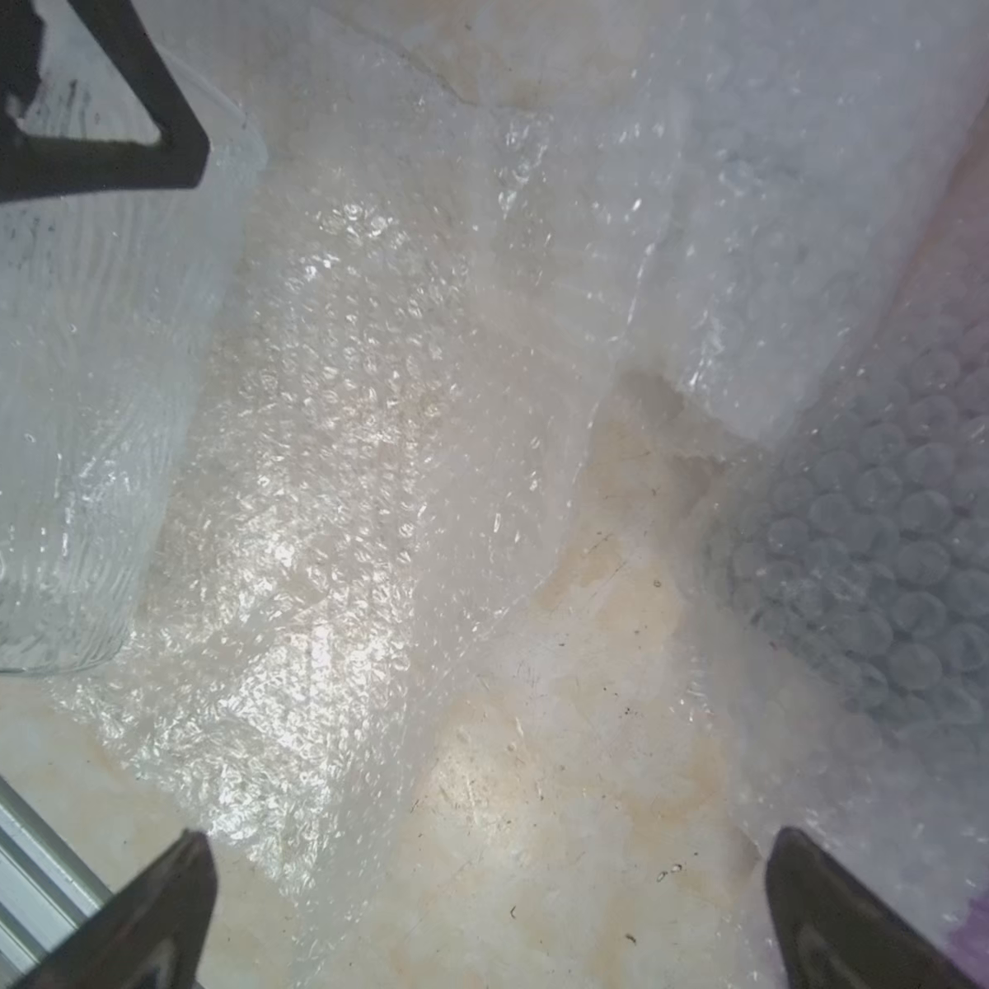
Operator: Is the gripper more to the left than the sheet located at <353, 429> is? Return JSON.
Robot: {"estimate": false}
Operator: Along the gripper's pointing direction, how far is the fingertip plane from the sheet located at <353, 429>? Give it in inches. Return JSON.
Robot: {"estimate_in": 6.4}
